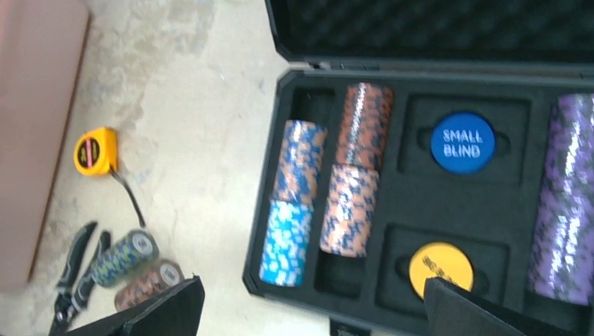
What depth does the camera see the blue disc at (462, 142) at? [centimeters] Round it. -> Roughly 30 cm.
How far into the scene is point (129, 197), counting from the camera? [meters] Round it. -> Roughly 0.49 m.
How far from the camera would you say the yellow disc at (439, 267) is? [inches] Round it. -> 12 in, roughly.
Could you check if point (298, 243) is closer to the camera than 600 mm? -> Yep
